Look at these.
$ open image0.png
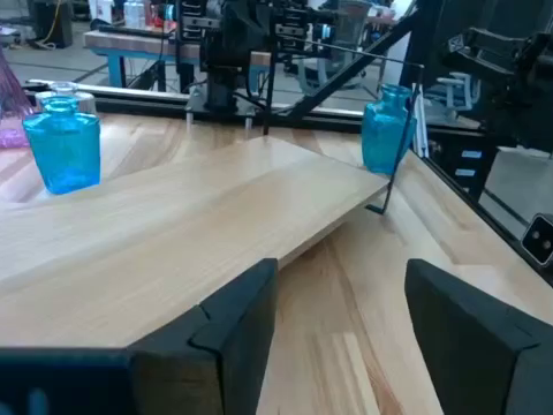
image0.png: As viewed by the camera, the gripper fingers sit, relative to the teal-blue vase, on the right.
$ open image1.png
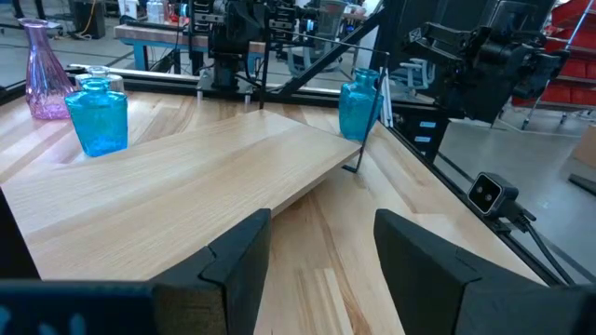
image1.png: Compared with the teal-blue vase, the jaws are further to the right in the image.
